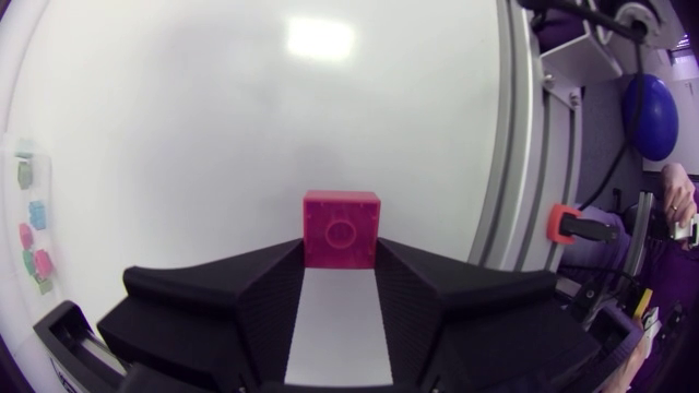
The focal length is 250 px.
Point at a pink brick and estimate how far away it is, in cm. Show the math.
Position in the image: (341, 212)
Edges: (341, 191), (341, 268)
Apparent size = 268 - 191 = 77 px
Actual size ≈ 3.3 cm
Depth = focal length × actual size / apparent size = 250 × 3.3 / 77 = 10.7 cm
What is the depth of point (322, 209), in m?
0.10
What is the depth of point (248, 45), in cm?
15.4
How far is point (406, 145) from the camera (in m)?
0.16
